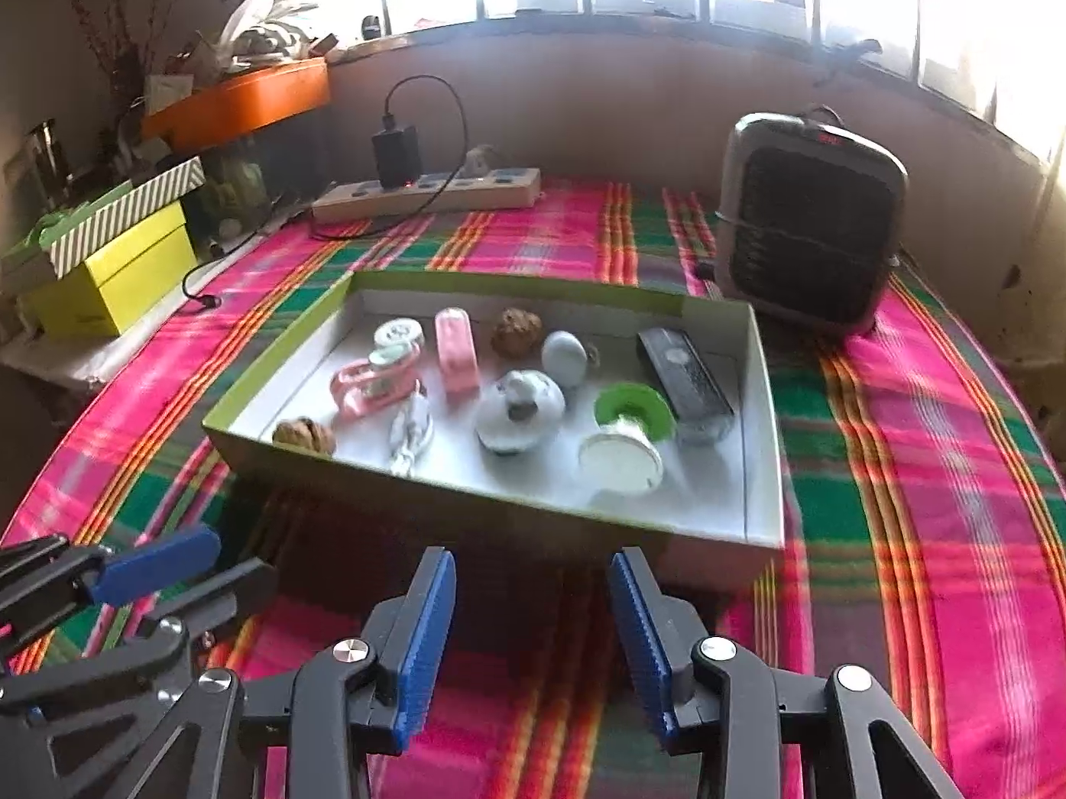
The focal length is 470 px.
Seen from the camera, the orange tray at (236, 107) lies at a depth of 0.365 meters.
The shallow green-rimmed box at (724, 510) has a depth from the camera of 0.178 meters.
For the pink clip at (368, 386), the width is 0.026 meters.
